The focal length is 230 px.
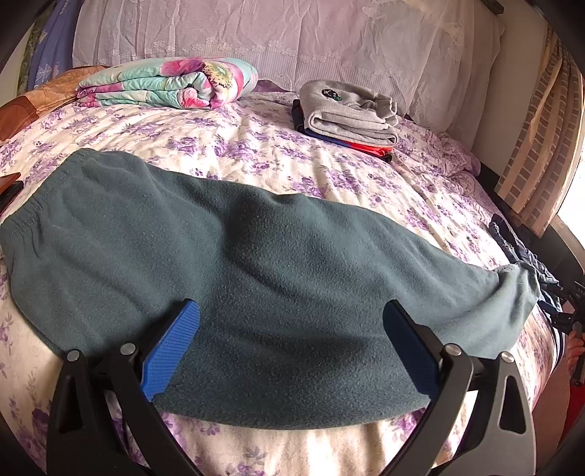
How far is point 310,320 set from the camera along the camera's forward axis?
0.364 ft

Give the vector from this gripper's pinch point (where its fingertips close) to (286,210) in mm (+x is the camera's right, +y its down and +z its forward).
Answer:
(-2, -54, 13)

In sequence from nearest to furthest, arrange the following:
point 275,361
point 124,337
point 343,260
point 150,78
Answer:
point 124,337 → point 275,361 → point 343,260 → point 150,78

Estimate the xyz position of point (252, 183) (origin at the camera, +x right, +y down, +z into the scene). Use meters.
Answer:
(-0.038, -0.057, 0.219)

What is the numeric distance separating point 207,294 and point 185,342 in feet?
0.094

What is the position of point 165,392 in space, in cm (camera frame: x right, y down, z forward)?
(-5.3, 6.4, 6.8)

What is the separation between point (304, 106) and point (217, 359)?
0.480 m

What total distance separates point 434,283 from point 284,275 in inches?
4.89

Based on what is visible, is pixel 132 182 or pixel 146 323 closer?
pixel 146 323

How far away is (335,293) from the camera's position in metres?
0.124

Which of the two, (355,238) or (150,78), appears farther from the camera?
(150,78)

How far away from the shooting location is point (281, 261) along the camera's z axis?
12.6 cm

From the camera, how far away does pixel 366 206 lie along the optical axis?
0.257 m

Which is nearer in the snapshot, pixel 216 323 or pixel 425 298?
pixel 216 323

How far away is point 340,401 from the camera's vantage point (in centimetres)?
8.4

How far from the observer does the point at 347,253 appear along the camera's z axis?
14.3 cm

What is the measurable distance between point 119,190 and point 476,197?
987 mm

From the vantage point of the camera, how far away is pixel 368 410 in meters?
0.082

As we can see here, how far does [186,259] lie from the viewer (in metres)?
0.110

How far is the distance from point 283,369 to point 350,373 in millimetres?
34

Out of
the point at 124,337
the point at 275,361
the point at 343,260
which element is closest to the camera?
the point at 124,337

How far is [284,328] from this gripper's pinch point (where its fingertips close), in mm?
27

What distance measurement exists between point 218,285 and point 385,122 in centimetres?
50.5

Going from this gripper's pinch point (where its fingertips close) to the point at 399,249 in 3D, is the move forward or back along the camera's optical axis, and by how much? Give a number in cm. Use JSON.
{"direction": "forward", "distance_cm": 3.2}

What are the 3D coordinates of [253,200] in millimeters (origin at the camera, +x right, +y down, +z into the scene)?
(-24, -26, 144)

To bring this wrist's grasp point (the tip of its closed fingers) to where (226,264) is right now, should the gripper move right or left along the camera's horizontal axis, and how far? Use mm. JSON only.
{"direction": "left", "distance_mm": 35}

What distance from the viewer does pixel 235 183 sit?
151 mm
